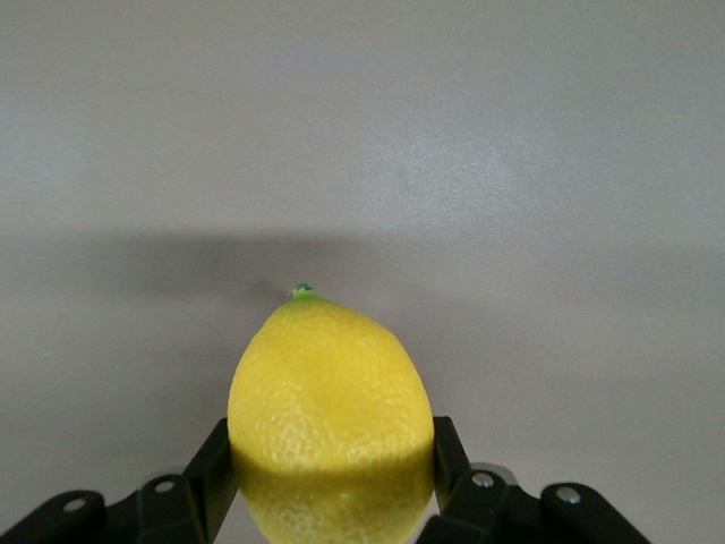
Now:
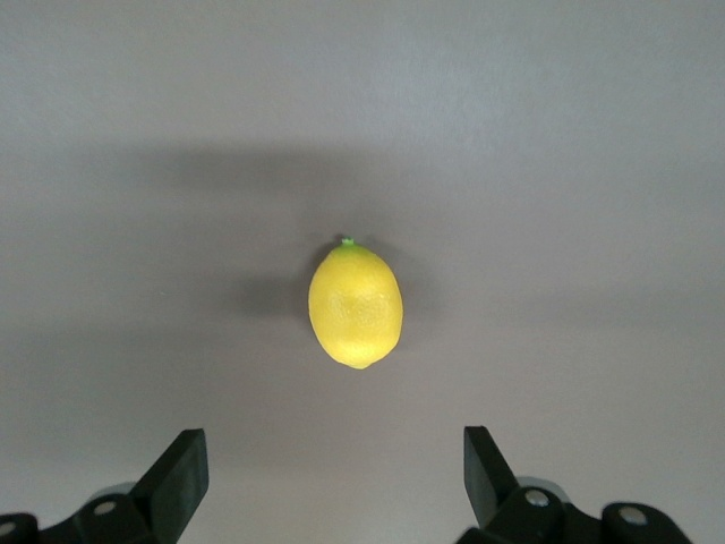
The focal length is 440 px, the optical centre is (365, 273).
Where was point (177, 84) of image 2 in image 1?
[96, 43]
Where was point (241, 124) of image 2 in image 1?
[187, 101]
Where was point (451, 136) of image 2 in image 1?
[489, 122]
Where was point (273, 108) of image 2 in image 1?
[234, 79]
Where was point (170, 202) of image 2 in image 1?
[75, 214]
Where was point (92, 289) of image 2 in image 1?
out of view
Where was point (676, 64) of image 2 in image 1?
out of view
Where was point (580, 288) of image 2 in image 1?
[682, 347]
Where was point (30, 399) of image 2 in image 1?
out of view
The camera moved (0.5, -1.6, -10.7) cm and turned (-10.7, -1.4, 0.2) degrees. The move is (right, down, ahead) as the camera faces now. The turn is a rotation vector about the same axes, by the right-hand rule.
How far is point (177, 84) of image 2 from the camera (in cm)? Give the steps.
In image 1: (96, 43)
Lens distortion: small
Without the rotation = (96, 43) rotated by (10.7, 1.4, -0.2) degrees = (77, -68)
Disparity in y = -68 - 84 = -152 px
Pixels from centre = -68 - 273 = -341 px
Depth = (focal length · move down - pixels from centre · move ahead) / disparity = (440 · (-1.6) - (-341) · (-10.7)) / (-152) = (-704 - 3648.7) / (-152) = -4352.7 / (-152) = 28.6 cm
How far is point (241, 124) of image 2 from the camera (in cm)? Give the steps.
In image 1: (187, 101)
Lens distortion: small
Without the rotation = (187, 101) rotated by (10.7, 1.4, -0.2) degrees = (182, 1)
Disparity in y = 1 - 124 = -123 px
Pixels from centre = 1 - 273 = -272 px
Depth = (focal length · move down - pixels from centre · move ahead) / disparity = (440 · (-1.6) - (-272) · (-10.7)) / (-123) = (-704 - 2910.4) / (-123) = -3614.4 / (-123) = 29.4 cm
